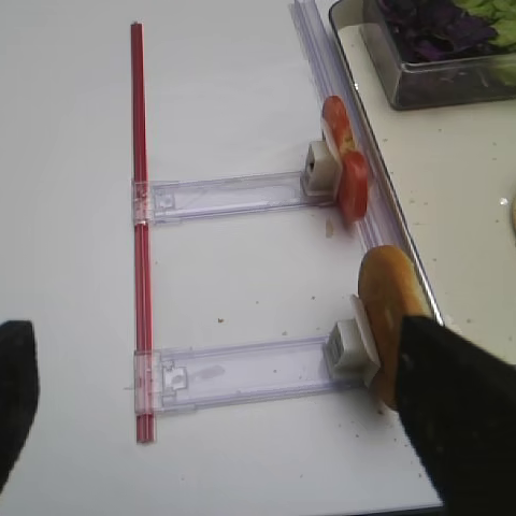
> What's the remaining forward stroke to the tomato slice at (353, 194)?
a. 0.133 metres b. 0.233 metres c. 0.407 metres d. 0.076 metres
b.
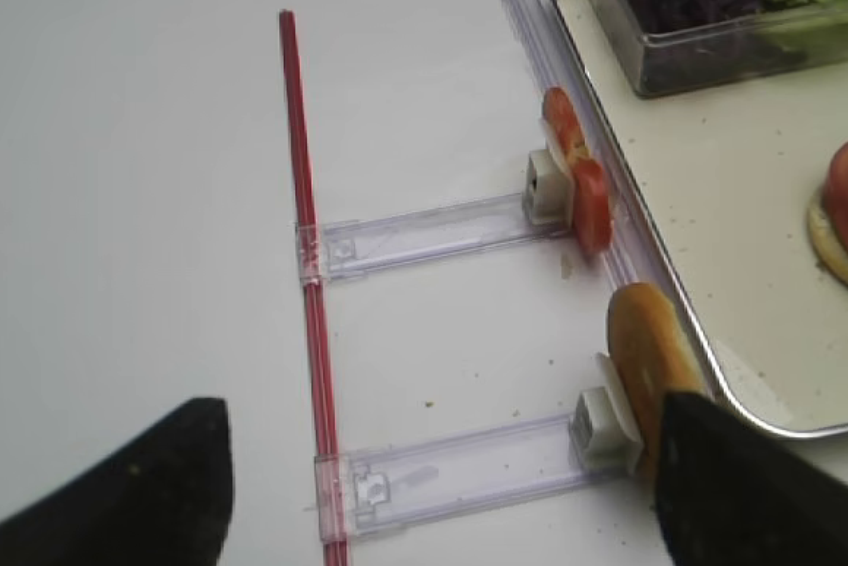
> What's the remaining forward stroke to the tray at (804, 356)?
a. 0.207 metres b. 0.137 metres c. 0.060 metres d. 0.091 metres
a.
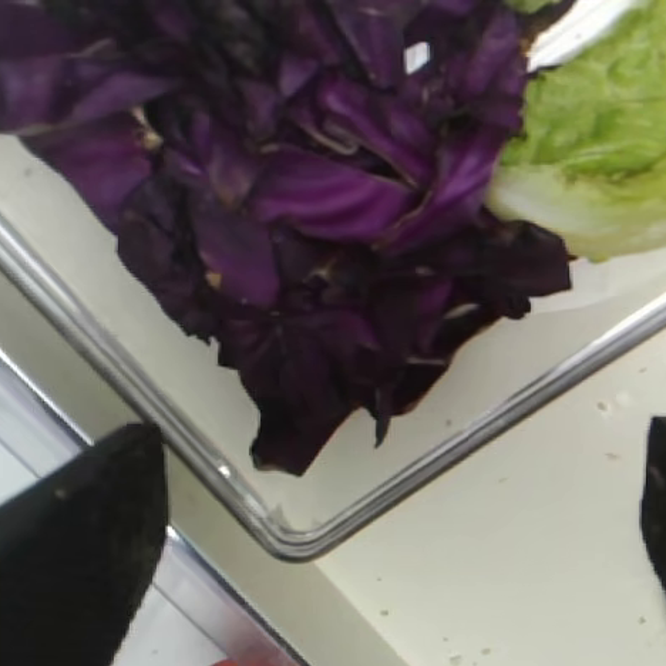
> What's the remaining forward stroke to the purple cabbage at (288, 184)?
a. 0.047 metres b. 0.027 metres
a.
